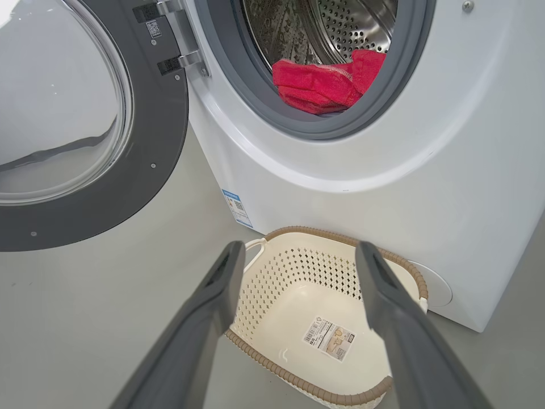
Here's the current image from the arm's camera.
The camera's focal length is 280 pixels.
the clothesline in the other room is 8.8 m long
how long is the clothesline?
8.8 m

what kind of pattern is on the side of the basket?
rows of small holes

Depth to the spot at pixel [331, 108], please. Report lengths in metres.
0.455 m

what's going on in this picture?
a gripper is reaching over a cream laundry basket in front of an open white washing machine with a red cloth inside.

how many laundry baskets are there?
just one

